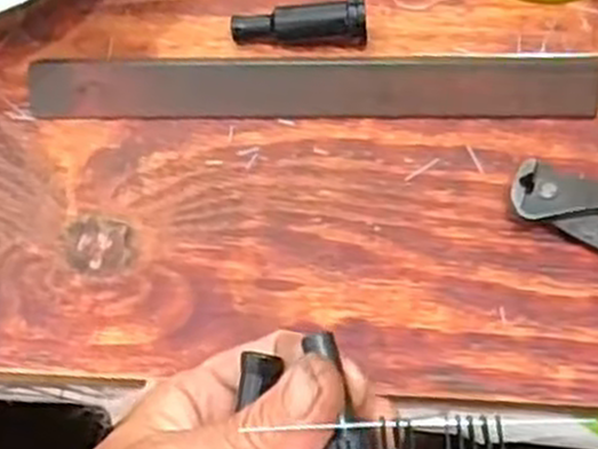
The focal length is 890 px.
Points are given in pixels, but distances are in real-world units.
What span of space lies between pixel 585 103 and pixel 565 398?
142 millimetres

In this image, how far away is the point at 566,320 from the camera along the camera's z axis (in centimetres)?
37.3

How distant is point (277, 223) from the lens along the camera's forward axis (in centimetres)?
39.8

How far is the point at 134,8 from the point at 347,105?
0.127 meters

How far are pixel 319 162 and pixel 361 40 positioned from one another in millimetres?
68

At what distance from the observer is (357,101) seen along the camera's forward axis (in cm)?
42.1

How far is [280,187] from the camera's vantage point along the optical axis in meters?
0.406

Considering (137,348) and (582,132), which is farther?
(582,132)

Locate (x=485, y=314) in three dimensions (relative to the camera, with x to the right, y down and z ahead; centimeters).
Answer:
(7.8, 3.7, 37.5)

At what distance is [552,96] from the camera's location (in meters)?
0.417

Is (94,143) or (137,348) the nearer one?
(137,348)

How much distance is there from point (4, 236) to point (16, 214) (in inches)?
0.45

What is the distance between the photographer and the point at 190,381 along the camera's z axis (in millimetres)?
298

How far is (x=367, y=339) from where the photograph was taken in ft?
1.222

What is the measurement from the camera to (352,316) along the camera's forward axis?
1.238 feet

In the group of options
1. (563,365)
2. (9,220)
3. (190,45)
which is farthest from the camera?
(190,45)

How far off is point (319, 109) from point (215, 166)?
2.25 inches

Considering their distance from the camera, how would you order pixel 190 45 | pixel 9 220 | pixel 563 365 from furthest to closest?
pixel 190 45 → pixel 9 220 → pixel 563 365

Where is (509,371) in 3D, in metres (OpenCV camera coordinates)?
(0.085, 0.059, 0.363)

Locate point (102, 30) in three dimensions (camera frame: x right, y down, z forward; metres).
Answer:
(-0.100, -0.099, 0.452)

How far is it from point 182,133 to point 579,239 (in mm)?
186

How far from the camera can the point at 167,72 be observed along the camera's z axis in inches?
16.48
